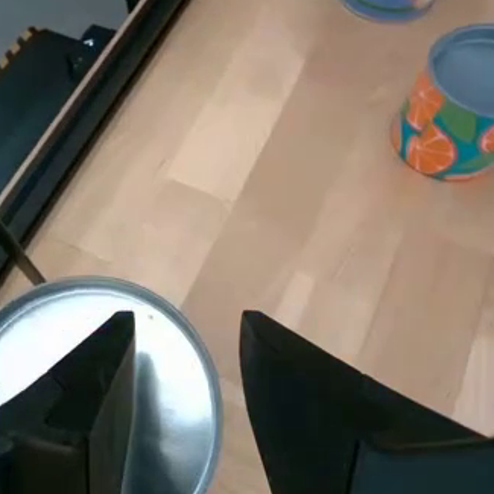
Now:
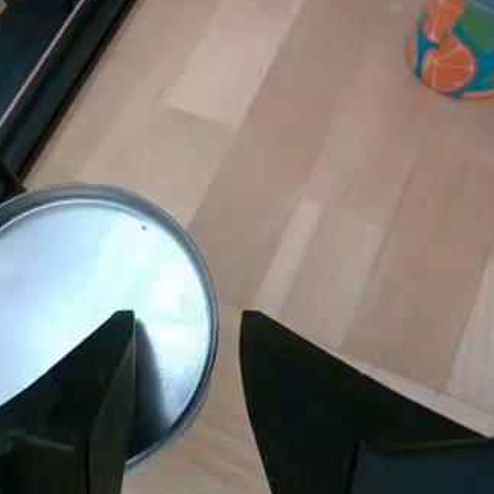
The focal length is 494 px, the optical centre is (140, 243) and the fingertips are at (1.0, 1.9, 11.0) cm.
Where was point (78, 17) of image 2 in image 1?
[86, 90]
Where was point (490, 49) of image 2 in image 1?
[467, 139]
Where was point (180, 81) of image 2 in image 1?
[179, 154]
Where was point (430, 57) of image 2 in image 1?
[413, 142]
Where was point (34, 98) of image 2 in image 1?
[41, 166]
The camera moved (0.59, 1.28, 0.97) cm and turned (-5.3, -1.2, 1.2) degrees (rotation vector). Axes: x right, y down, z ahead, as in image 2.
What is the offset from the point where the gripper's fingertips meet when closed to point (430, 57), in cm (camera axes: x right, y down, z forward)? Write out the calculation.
Same point in image 1: (413, 142)
Lens distortion: small
Corrected for the turn = (413, 142) rotated by (5.3, 1.2, -1.2) degrees = (431, 86)
Shift in y = 86 - 57 = 29 px
Pixels from centre = 86 - 243 = -157 px
Depth = (focal length × move down - pixels from centre × move ahead) / shift = (494 × 1.28 - (-157) × 0.97) / 29 = (632.32 - (-152.29)) / 29 = 784.61 / 29 = 27.1 cm
Right of the camera ≈ 16.2 cm
Down from the camera ≈ -10.3 cm
From the fingertips = (right, down, depth) - fingertips = (16.2, -10.3, 27.1) - (1.0, 1.9, 11.0) = (15.2, -12.2, 16.1) cm
Is that point where the fingertips would close? no
